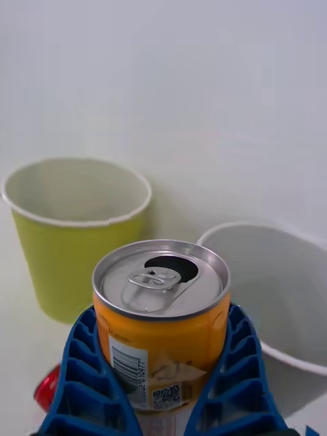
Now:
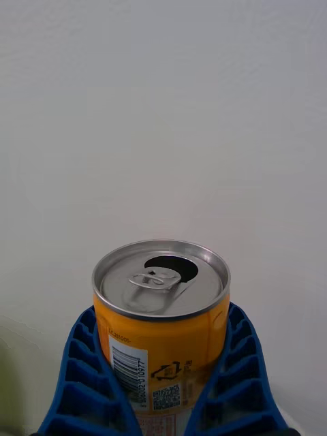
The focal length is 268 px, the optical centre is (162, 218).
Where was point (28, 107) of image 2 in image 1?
[238, 48]
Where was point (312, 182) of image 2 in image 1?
out of view
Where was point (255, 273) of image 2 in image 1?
out of view
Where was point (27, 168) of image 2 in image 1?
[222, 87]
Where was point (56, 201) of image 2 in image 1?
[234, 111]
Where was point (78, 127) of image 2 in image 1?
[267, 65]
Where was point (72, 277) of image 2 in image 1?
[227, 163]
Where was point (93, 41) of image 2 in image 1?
[299, 11]
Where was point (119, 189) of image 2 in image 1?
[281, 108]
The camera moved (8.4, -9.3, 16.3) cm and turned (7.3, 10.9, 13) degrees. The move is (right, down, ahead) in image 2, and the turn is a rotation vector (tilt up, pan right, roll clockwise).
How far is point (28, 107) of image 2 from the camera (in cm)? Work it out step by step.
In image 1: (238, 48)
Lens distortion: small
With the camera's turn undone = (238, 48) rotated by (-7.3, -10.9, -13) degrees = (150, 89)
Disparity in x = 150 - 28 = 122 px
Pixels from centre = 150 - 162 = -12 px
Depth = (focal length * move right - pixels from centre * move ahead) / disparity = (268 * 8.4 - (-12) * 16.3) / 122 = (2251.2 - (-195.6)) / 122 = 2446.8 / 122 = 20.1 cm
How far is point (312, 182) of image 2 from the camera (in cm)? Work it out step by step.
In image 1: out of view, so can't triangulate
Estimated depth ~ 16.5 cm
